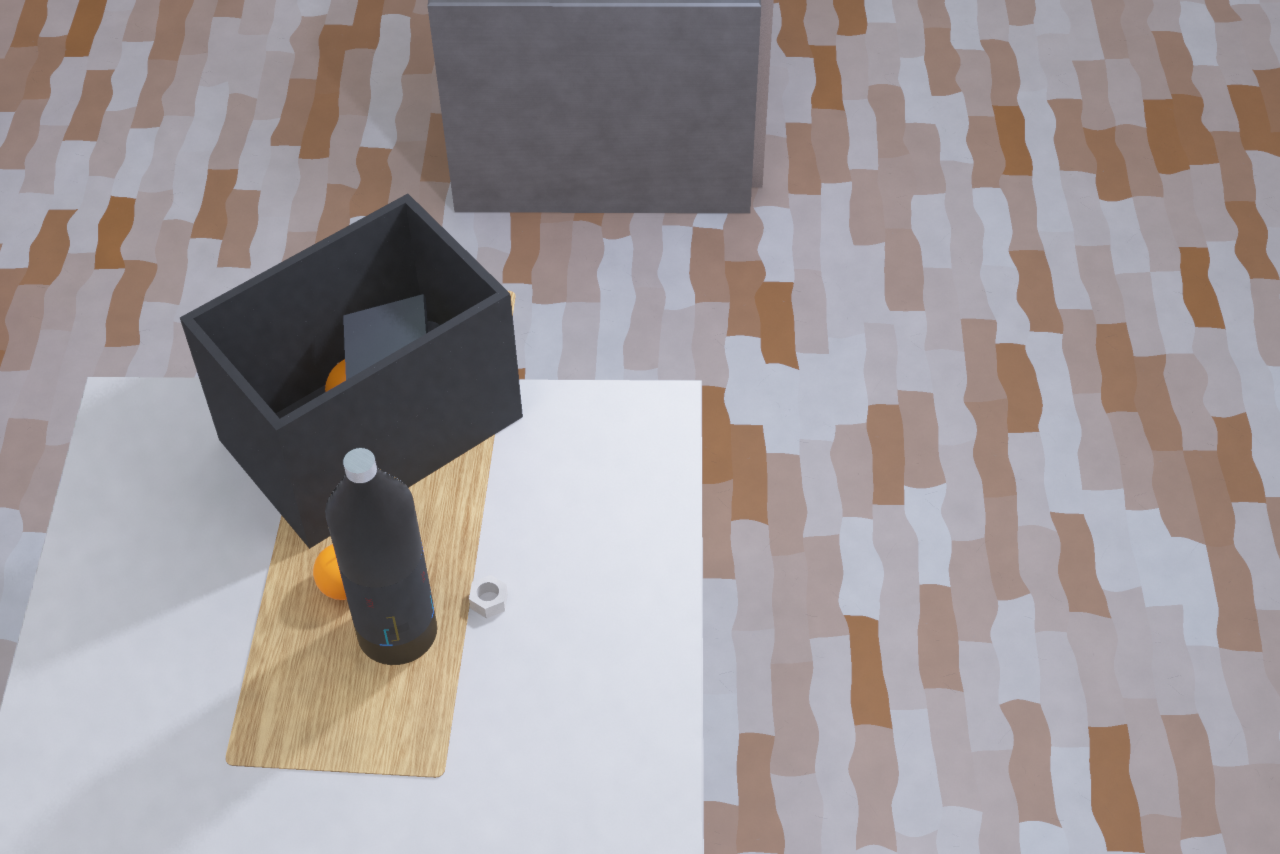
Operator: Calculate the distance from the tile @ (382, 332) to the spot at (1241, 577). Measure in feet.
Robot: roughly 5.0 ft
Operator: What's the range from the camera to the nut @ (486, 587)? Measure in feet.
Robot: roughly 6.6 ft
Operator: Give me the range from the camera to the bottle @ (381, 561). Measure in feet.
Robot: roughly 5.9 ft
Operator: I wonder if the spot at (1241, 577) is further away from the camera than the spot at (657, 513). Return a boolean.
Robot: true
Operator: Depth of the tile @ (382, 332) from the viewer? Measure in feet.
Robot: roughly 6.8 ft
Operator: Find which of the spot at (312, 497) and the spot at (727, 795) lies farther from the camera.
Robot: the spot at (727, 795)
Operator: Could you estimate how far the spot at (382, 345) is from the camera? Measure in feet.
Robot: roughly 6.7 ft
Operator: Give the depth of the spot at (435, 317) relative to the camera. Measure in feet.
Robot: roughly 7.2 ft
